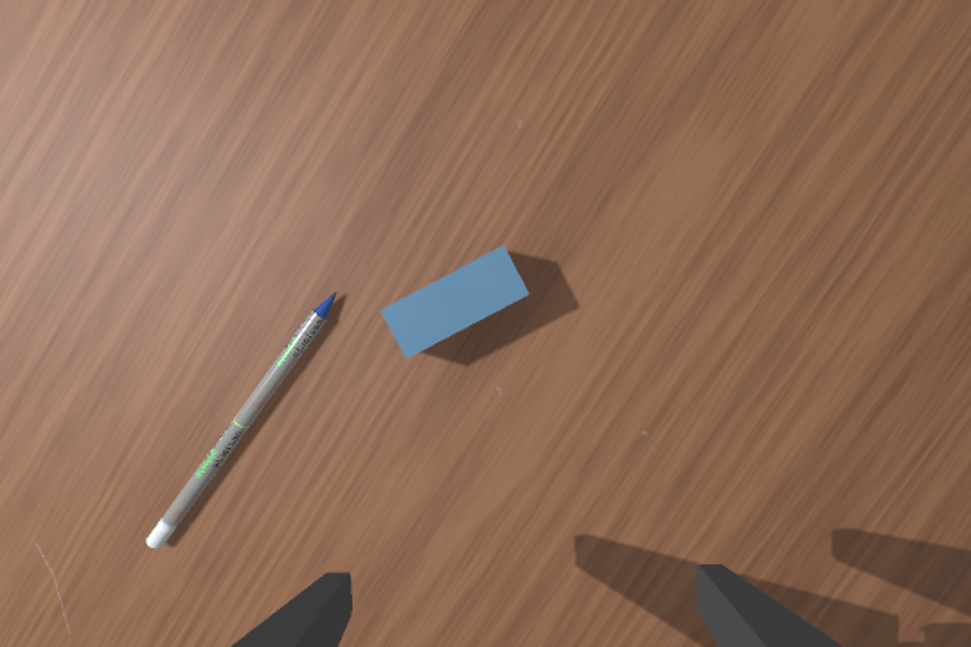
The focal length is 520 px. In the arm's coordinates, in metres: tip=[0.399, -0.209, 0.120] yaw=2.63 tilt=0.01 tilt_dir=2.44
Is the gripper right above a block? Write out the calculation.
Block: pixel (455, 302)
Going straight down, the gripper lands at: (517, 480)
Offset right in the picture ≈ -0.022 m
Offset up in the picture ≈ 0.077 m
Picture right, in the arm's axes = (cos(yaw), sin(yaw)) = (cos(2.63), sin(2.63)) = (-0.872, 0.490)
Picture up, in the arm's axes = (-sin(yaw), cos(yaw)) = (-0.490, -0.872)
Move = offset right · picture right + offset up · picture up = -0.022 · (-0.872, 0.490) + 0.077 · (-0.490, -0.872) = (-0.019, -0.078) m
Target = tip + move = (0.399, -0.209) + (-0.019, -0.078) = (0.380, -0.287) m
Length of the move = √((-0.019)² + (-0.078)²) = 0.080 m
Lined up (within 0.02 m)? 0.080 ≥ 0.02, so no
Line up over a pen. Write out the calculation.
Pen: pixel (240, 425)
Going straight down, the gripper lands at: (517, 480)
Offset right in the picture ≈ -0.115 m
Offset up in the picture ≈ 0.029 m
Picture right, in the arm's axes = (cos(yaw), sin(yaw)) = (cos(2.63), sin(2.63)) = (-0.872, 0.490)
Picture up, in the arm's axes = (-sin(yaw), cos(yaw)) = (-0.490, -0.872)
Move = offset right · picture right + offset up · picture up = -0.115 · (-0.872, 0.490) + 0.029 · (-0.490, -0.872) = (0.086, -0.082) m
Target = tip + move = (0.399, -0.209) + (0.086, -0.082) = (0.485, -0.291) m
Length of the move = √(0.086² + (-0.082)²) = 0.119 m
Lined up before moving (within 0.02 m)? 0.119 ≥ 0.02, so no
